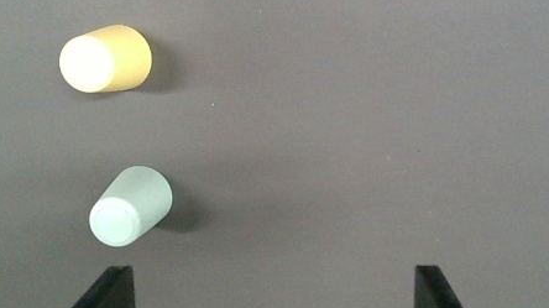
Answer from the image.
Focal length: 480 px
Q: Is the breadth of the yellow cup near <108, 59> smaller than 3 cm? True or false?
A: false
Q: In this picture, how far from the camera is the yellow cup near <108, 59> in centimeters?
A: It's about 47.5 cm away.
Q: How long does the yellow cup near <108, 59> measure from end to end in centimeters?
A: Around 10.0 cm, longest side.
